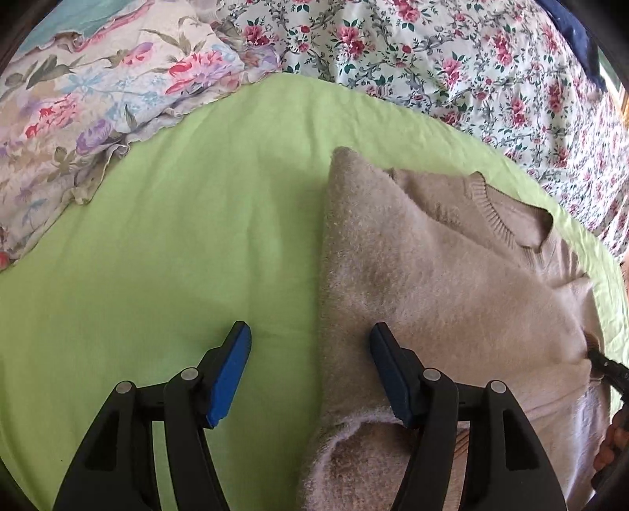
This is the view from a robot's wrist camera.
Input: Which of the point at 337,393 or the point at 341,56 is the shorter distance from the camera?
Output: the point at 337,393
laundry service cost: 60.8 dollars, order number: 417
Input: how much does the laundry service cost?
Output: the laundry service costs 60.8 dollars.
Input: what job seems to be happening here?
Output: it looks like a sweater is being folded on a bed with grippers.
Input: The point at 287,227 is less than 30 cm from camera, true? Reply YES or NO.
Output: YES
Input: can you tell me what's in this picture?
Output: a partly folded beige-brown sweater lies on a light green sheet with floral fabrics behind it and black grippers in the foreground.
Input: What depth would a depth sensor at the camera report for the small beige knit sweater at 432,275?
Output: 13.9 cm
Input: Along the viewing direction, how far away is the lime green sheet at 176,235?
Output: 14.1 cm
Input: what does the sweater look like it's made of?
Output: it looks like a soft, fuzzy knit fabric.
